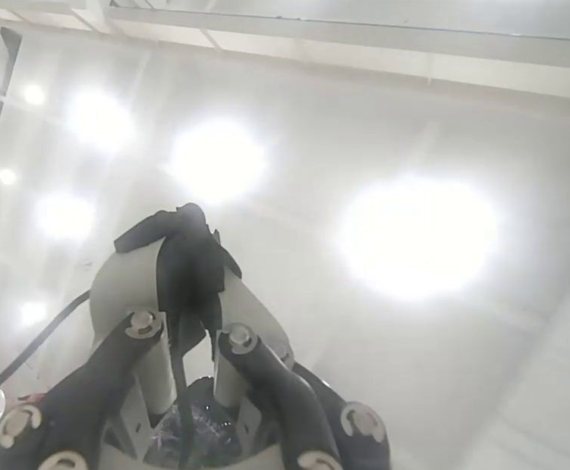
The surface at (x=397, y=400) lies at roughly 3.7 m from the camera.
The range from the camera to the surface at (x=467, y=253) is 3.9 m.
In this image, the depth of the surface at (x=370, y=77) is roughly 3.9 m.
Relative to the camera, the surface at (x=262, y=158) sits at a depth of 4.0 m.
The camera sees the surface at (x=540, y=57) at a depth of 3.5 m.
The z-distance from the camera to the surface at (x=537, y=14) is 3.6 m.
